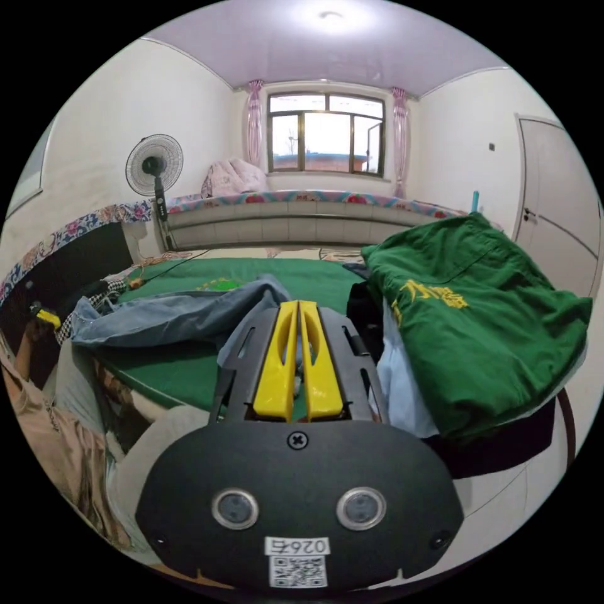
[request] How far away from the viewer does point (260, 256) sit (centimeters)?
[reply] 128.1 centimeters
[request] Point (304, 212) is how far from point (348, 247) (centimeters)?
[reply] 63.2 centimeters
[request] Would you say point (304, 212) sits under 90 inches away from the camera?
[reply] yes
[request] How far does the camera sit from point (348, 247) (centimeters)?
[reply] 192.2 centimeters
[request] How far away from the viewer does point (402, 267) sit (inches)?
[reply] 15.6 inches
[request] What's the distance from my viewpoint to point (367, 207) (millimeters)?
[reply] 1670 millimeters
